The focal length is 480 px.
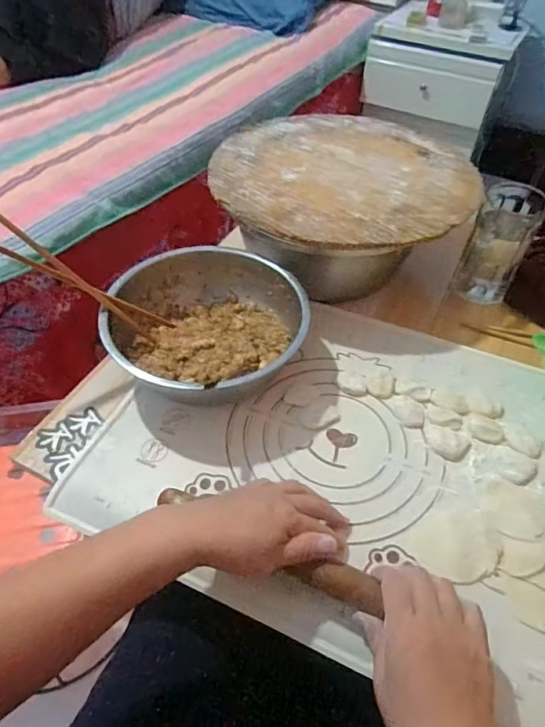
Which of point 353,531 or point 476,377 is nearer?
point 353,531

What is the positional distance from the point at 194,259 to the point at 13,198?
0.51m

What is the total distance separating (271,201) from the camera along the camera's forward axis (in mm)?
606

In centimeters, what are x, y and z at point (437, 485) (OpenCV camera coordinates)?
(16.7, 12.4, 48.8)

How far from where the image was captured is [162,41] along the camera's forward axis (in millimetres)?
1492

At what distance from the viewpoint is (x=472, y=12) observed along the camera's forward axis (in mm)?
1666

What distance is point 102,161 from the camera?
101.1cm

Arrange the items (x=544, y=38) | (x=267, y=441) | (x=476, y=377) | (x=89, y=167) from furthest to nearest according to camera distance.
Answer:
(x=544, y=38) → (x=89, y=167) → (x=476, y=377) → (x=267, y=441)

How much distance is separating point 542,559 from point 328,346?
31.9 cm

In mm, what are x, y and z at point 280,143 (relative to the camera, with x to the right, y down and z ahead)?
(11, -323, 716)

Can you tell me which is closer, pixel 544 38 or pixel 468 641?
pixel 468 641

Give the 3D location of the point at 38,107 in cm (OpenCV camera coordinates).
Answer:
(-56.4, -61.6, 116.1)

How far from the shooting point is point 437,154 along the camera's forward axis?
709 mm

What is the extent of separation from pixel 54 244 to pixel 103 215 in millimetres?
121

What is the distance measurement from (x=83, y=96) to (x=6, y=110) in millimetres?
200

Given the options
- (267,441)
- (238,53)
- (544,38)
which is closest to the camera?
(267,441)

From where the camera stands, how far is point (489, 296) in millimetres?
678

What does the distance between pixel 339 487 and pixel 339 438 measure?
58 mm

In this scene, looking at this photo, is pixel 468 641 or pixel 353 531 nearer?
pixel 468 641

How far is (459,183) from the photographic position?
64.4 cm

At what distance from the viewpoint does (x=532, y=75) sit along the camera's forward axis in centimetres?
171.5

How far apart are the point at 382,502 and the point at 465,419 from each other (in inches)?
5.74

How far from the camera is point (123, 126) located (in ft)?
3.55
